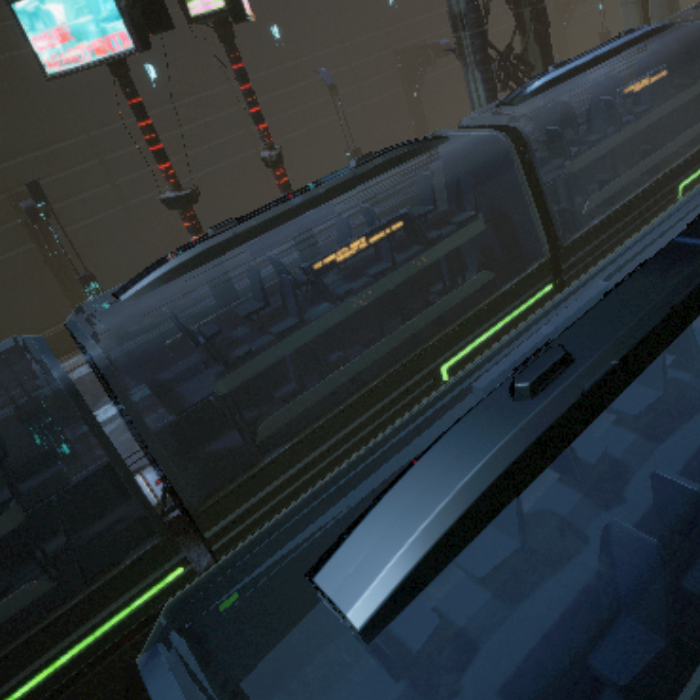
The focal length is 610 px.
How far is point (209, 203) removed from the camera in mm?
26043

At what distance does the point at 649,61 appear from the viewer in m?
14.8

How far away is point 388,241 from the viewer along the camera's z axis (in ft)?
33.3

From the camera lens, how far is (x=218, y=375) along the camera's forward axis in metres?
9.73

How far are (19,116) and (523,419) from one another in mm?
23547

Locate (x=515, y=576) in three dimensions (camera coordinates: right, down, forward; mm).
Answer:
(1363, 1799, 4983)

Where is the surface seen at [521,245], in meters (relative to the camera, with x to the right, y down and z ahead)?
(3.59, -2.20, 12.08)

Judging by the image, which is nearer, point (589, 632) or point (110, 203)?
point (589, 632)

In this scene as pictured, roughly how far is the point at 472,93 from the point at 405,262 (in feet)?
26.6

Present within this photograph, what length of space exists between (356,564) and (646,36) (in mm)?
15078

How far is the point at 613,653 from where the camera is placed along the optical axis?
3894mm

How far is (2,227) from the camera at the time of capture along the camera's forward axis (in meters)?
22.3

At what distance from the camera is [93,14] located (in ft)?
35.6

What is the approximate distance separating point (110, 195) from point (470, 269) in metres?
15.9

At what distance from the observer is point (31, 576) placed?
33.7 feet

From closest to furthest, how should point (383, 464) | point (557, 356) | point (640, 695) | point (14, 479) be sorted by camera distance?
point (557, 356) → point (640, 695) → point (14, 479) → point (383, 464)

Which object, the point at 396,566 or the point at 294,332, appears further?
the point at 294,332

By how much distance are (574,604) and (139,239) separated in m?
23.5

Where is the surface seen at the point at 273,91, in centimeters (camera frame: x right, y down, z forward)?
(-328, -1143, 2608)

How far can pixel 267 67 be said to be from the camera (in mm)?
25838

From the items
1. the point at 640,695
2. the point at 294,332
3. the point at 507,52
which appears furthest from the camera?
the point at 507,52

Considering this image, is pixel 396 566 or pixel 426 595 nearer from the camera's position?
pixel 396 566

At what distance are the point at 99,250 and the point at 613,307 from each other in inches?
925
